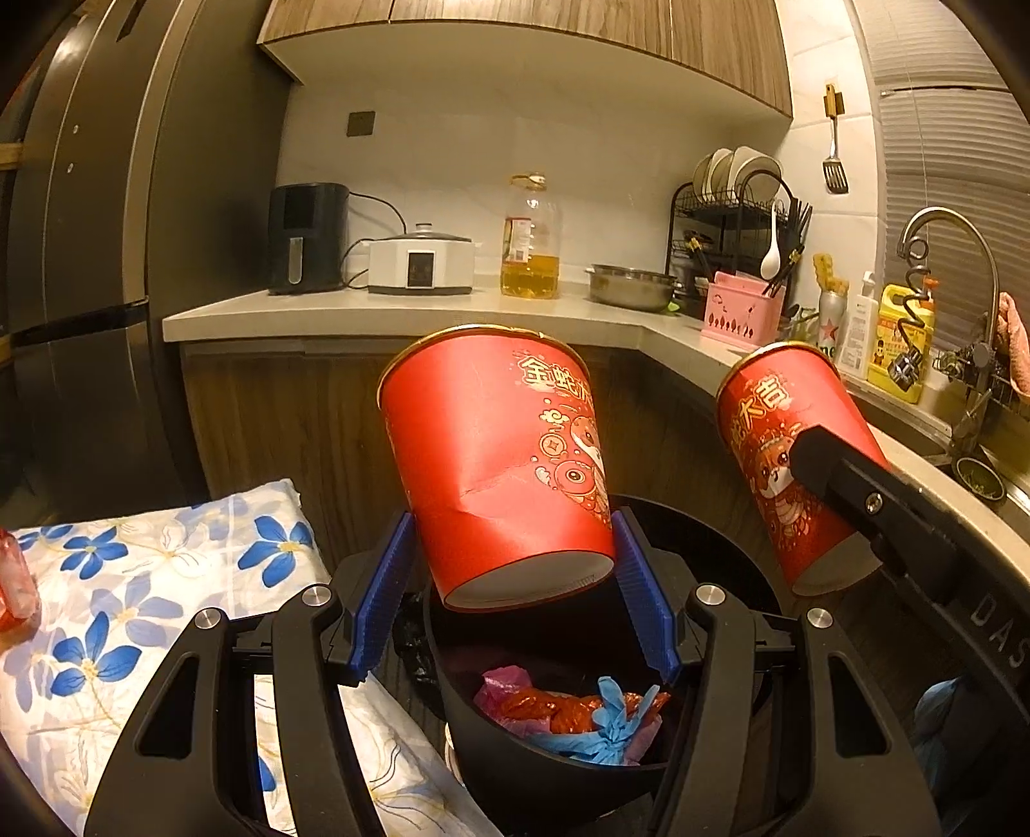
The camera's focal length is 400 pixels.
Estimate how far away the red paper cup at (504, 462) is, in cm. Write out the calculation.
Real size: about 6.1 cm
Opposite edges: (404, 487), (598, 440)
Apparent size = sqrt((598 - 404)^2 + (487 - 440)^2) = 200 px
Distance from the camera = focal length * real size / apparent size = 400 * 6.1 / 200 = 12.2 cm
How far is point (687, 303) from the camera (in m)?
1.11
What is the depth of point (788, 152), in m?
0.78
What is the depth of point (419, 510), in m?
0.11
